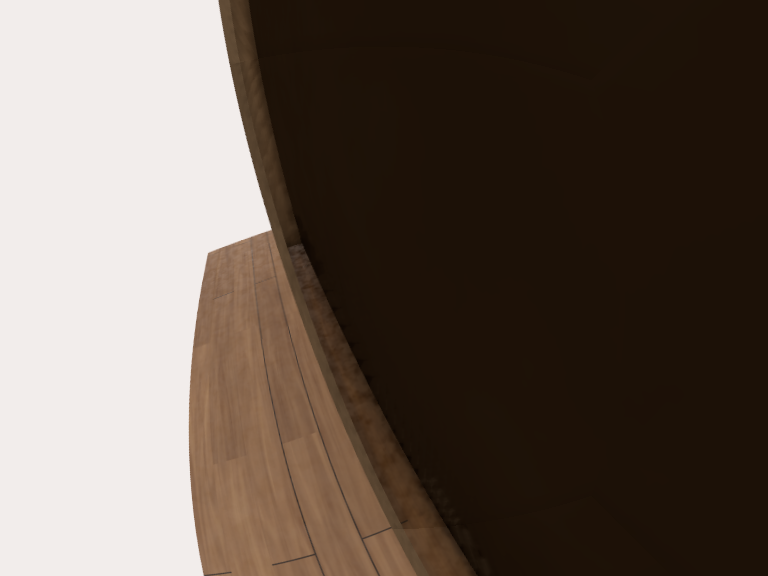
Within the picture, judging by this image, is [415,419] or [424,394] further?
[415,419]

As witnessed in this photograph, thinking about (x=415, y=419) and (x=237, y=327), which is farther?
(x=237, y=327)

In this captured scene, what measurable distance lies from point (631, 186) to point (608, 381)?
80 millimetres

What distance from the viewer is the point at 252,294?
152.7 cm

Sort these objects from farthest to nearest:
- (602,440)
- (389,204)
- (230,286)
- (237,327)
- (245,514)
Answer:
(230,286)
(237,327)
(245,514)
(389,204)
(602,440)

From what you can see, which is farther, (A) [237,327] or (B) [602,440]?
(A) [237,327]

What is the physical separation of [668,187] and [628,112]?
25 millimetres

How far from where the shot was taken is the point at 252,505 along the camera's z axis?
2.226 feet

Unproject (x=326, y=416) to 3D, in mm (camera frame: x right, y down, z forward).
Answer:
(-186, 416, 924)

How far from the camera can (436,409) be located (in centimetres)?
35.4

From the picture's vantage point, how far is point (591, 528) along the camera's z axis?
11.9cm

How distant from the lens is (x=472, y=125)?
13.2 cm

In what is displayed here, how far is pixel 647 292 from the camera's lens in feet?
0.251

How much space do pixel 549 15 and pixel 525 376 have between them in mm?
177

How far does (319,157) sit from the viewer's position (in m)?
0.504

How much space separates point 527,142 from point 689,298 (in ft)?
0.278

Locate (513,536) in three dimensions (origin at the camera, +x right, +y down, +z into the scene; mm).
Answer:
(141, 271, 236)

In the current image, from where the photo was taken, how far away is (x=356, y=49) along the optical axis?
21.0 cm

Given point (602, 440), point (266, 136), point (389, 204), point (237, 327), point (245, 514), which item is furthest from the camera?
point (266, 136)

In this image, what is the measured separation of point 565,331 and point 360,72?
0.829 ft

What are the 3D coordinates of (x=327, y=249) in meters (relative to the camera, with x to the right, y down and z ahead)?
(-0.149, -0.101, 0.796)

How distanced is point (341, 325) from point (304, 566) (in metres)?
0.846

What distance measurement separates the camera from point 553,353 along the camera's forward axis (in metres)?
0.134
